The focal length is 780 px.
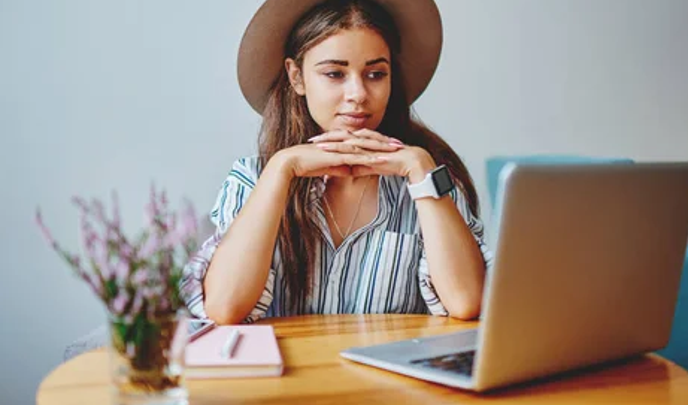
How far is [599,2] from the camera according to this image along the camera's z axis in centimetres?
289

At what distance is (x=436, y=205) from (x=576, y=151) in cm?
165

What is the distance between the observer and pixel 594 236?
2.61ft

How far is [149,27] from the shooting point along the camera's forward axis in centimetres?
220

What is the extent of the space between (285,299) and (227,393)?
0.72 meters

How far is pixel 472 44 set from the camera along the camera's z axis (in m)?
2.66

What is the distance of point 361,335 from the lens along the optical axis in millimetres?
1136

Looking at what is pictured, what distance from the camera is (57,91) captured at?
2.12m

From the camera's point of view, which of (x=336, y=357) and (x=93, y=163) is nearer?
(x=336, y=357)

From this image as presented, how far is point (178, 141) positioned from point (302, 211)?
0.78 metres

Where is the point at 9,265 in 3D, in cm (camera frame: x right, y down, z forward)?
(-89, 17, 209)

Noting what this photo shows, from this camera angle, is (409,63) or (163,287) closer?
(163,287)

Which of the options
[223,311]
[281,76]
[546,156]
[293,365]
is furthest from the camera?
[546,156]

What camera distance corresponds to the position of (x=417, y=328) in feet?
3.90

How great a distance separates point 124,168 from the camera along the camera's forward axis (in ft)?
7.21

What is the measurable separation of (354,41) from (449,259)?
0.50m

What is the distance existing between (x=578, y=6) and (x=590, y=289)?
2271 millimetres

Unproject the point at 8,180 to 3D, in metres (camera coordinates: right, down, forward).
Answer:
(-0.89, -0.06, 2.07)

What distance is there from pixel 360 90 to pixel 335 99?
6 cm

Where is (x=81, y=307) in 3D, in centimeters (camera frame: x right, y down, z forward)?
(-73, 29, 217)

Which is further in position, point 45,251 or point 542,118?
point 542,118

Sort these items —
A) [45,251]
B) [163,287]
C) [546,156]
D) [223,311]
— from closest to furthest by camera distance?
[163,287], [223,311], [45,251], [546,156]

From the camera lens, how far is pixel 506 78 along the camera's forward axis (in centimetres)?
273
